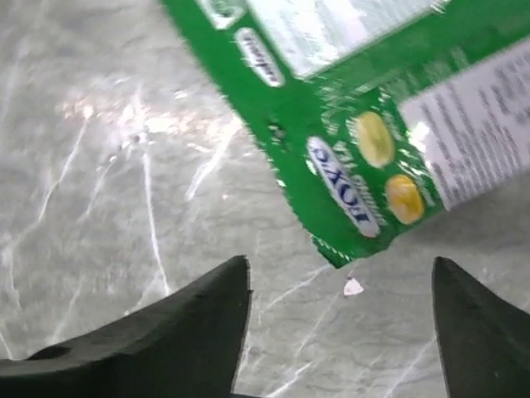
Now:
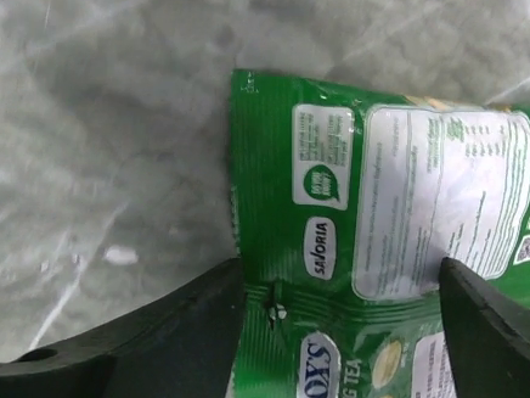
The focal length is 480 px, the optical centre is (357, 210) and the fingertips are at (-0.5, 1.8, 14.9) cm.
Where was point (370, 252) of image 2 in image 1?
[280, 35]
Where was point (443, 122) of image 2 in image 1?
out of view
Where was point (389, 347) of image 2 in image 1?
[362, 120]
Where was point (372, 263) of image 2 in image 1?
[288, 43]
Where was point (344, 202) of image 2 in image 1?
[240, 5]
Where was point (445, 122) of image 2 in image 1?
out of view
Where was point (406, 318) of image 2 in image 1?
[357, 84]
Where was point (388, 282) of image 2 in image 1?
[314, 55]
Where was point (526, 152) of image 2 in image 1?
out of view
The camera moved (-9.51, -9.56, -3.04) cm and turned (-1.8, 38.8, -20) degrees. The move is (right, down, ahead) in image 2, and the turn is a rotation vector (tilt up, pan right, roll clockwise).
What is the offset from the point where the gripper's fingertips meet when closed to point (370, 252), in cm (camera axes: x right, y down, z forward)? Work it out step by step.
In image 1: (280, 35)
Lens distortion: small
With the camera's turn undone = (280, 35) rotated by (1.8, -38.8, 20) degrees = (-51, -149)
Parallax in x = -51 - 370 = -421 px
Pixels from centre = -51 - 357 = -408 px
Depth = (focal length · move right - pixels from centre · move ahead) / parallax = (480 · (-9.51) - (-408) · (-3.04)) / (-421) = (-4564.8 - 1240.32) / (-421) = -5805.12 / (-421) = 13.8 cm
Right of the camera = (x - centre x) · depth / focal length = (370 - 357) · 13.8 / 480 = 0.4 cm
Down from the camera = (y - centre y) · depth / focal length = (252 - 210) · 13.8 / 480 = 1.2 cm
Offset = (right, down, depth) - fingertips = (0.4, 1.2, 13.8) - (-0.5, 1.8, 14.9) = (0.9, -0.6, -1.1) cm
Between the fingers? maybe
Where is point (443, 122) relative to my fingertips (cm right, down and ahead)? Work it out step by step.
In image 1: out of view, so can't triangulate
Depth ≈ 13.1 cm
Right of the camera = (x - centre x) · depth / focal length = (443 - 357) · 13.1 / 480 = 2.3 cm
Down from the camera = (y - centre y) · depth / focal length = (122 - 210) · 13.1 / 480 = -2.4 cm
Offset = (right, down, depth) - fingertips = (2.3, -2.4, 13.1) - (-0.5, 1.8, 14.9) = (2.8, -4.2, -1.8) cm
Between the fingers? no
